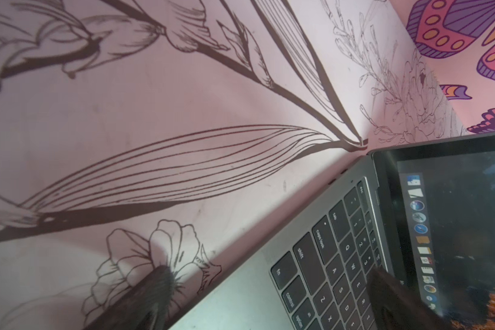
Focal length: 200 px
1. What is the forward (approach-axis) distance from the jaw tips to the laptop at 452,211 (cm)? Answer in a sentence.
Ignoring sideways offset, the laptop at 452,211 is ahead of the fingertips along the gripper's axis by 6.2 cm.
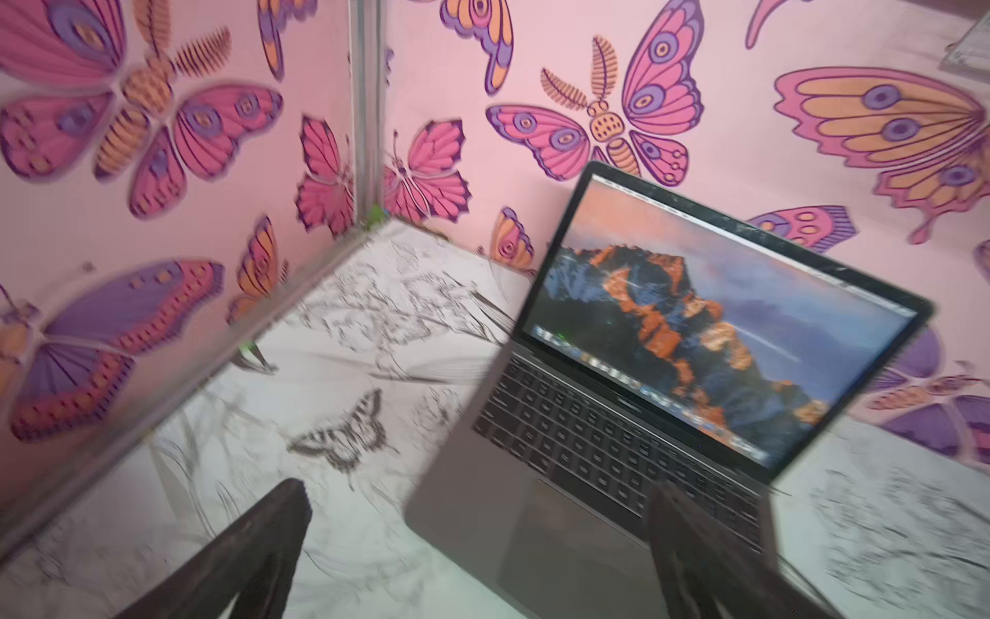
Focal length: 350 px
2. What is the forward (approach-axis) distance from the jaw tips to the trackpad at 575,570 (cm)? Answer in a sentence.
Ignoring sideways offset, the trackpad at 575,570 is ahead of the fingertips along the gripper's axis by 9.2 cm.
